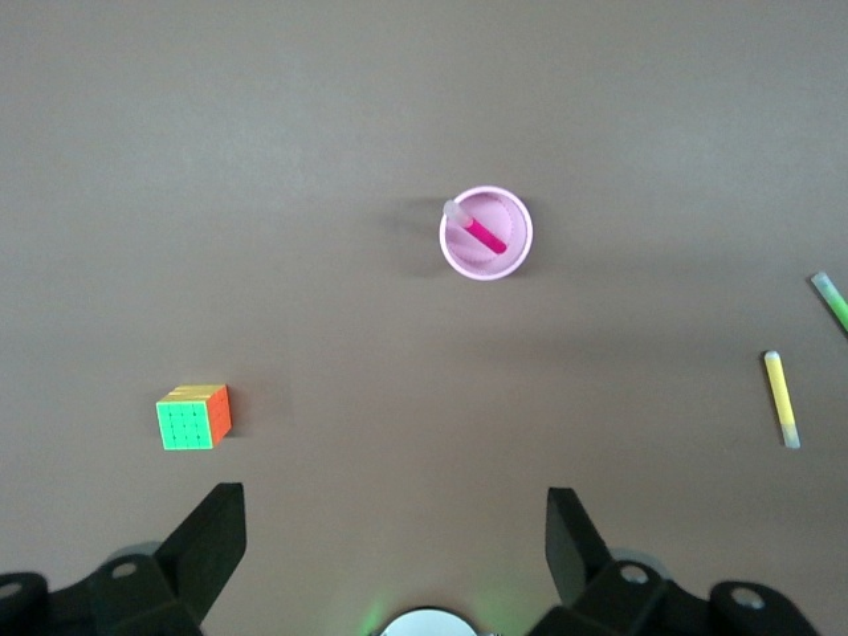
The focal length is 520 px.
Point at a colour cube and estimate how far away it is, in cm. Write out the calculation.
Location: (195, 423)
Opposite edges: (160, 419), (230, 415)
Size in the image = sqrt((230 - 160)^2 + (419 - 415)^2) = 70 px
Actual size: about 7.9 cm
Depth = focal length * actual size / size in the image = 520 * 7.9 / 70 = 58.7 cm
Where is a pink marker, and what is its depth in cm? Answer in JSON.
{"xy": [455, 212], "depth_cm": 48.0}
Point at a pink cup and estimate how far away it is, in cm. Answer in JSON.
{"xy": [496, 208], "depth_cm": 57.9}
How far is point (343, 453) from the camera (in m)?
0.66
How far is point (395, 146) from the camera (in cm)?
57.3
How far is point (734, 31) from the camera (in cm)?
53.8
